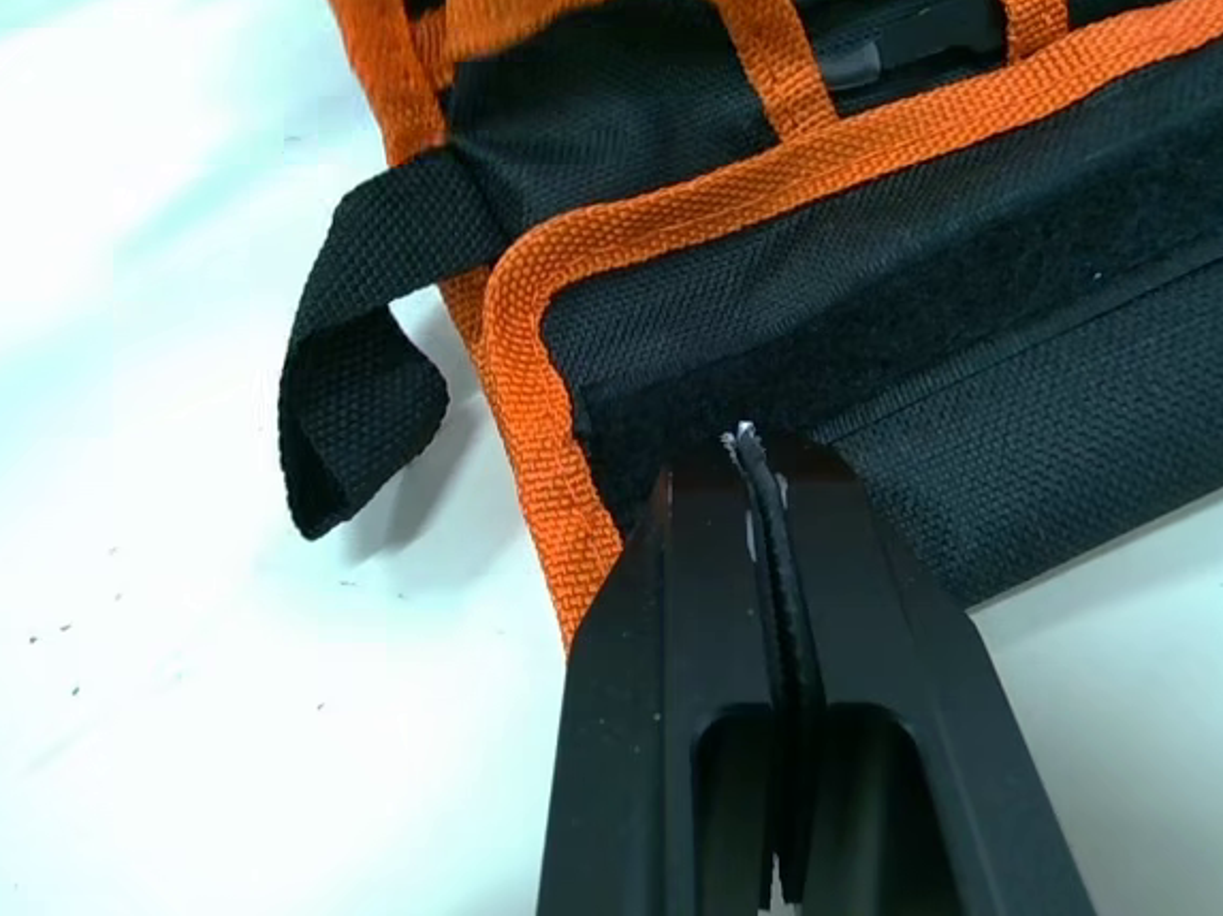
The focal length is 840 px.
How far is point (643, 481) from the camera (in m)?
0.102
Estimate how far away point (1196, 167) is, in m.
0.105
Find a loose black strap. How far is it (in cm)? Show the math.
Position in the image: (357, 391)
Endpoints: (306, 537), (447, 149)
Size in pixels = sqrt((447 - 306)**2 + (537 - 149)**2) = 413 px
Actual size ~ 5.5 cm
Distance = focal length * actual size / size in pixels = 840 * 5.5 / 413 = 11.2 cm
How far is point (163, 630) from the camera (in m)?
0.124
